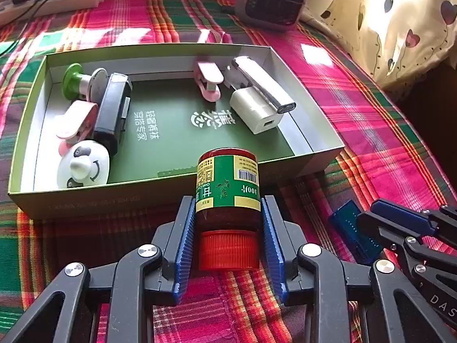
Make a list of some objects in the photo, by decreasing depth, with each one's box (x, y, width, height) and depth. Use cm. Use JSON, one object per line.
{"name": "pink stapler", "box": [194, 61, 30, 41], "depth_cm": 22.0}
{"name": "white power adapter", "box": [230, 87, 53, 48], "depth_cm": 20.9}
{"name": "green cardboard box", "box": [8, 43, 335, 176], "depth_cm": 20.5}
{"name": "green suction cup", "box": [62, 63, 24, 38], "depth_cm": 18.0}
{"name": "pink stapler", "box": [55, 100, 43, 56], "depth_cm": 14.9}
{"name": "white smiley face toy", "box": [57, 140, 53, 48], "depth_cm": 13.5}

